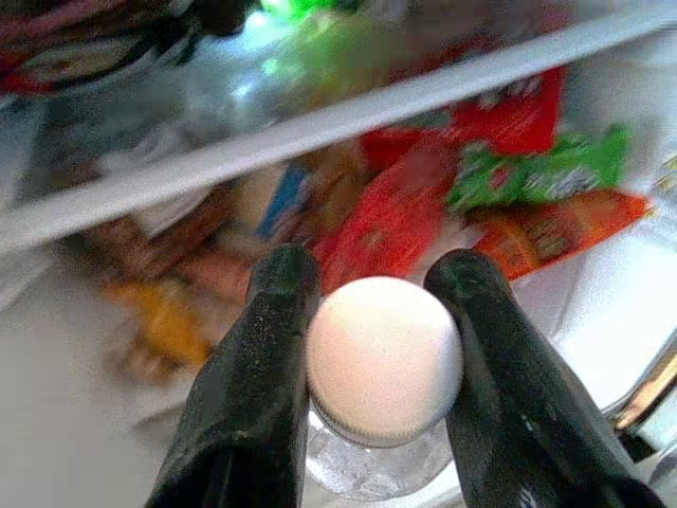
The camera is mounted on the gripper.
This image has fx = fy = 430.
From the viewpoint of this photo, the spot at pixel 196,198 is 38cm away.
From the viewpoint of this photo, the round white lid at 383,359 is 7cm away.
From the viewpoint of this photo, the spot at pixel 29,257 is 26cm away.
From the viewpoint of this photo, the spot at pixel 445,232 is 41cm away.
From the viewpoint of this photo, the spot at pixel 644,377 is 57cm away.
